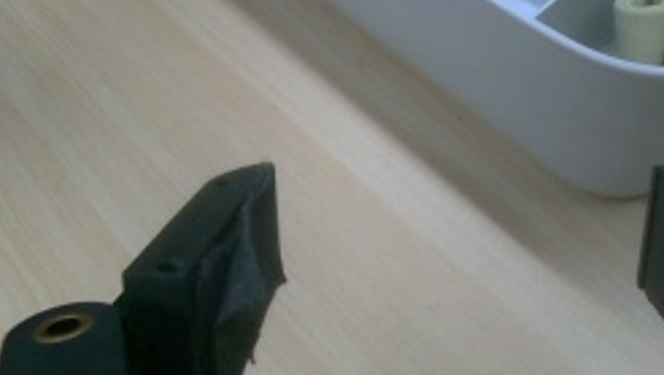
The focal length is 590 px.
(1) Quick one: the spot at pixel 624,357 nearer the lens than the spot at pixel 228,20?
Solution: Yes.
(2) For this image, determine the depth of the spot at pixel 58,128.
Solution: Around 278 mm.
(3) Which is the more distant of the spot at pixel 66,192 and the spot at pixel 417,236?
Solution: The spot at pixel 66,192.
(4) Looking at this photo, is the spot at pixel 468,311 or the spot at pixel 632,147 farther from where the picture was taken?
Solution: The spot at pixel 468,311.
